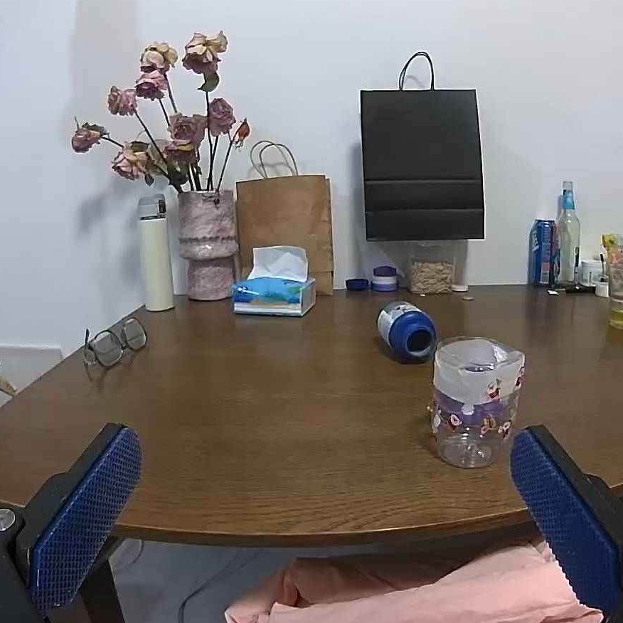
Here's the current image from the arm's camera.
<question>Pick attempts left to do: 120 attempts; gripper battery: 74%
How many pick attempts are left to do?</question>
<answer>120 attempts</answer>
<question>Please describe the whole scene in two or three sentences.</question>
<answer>A wooden table stands against a plain white wall, with a vase of dried-looking flowers, paper bags, tissues, glasses and several bottles and containers on or above it. A clear cup with a purple band stands near the front, and pink fabric lies below the table edge. Two blue textured gripper pads reach in from the sides.</answer>
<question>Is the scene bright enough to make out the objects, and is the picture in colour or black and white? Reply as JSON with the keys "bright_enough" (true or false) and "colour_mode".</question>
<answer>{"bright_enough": true, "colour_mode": "colour"}</answer>
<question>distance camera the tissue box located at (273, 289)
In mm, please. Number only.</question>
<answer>812</answer>
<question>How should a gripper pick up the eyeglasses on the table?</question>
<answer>Gently by the frame, avoiding the lenses.</answer>
